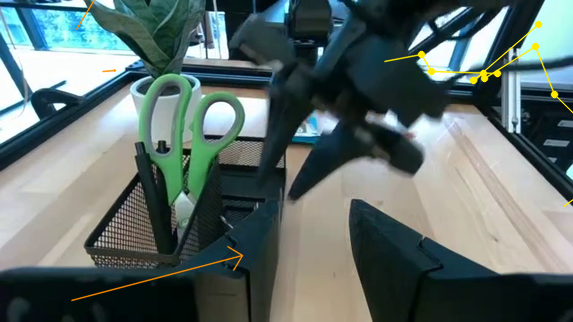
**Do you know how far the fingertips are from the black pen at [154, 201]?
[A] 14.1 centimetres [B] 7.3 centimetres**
[A]

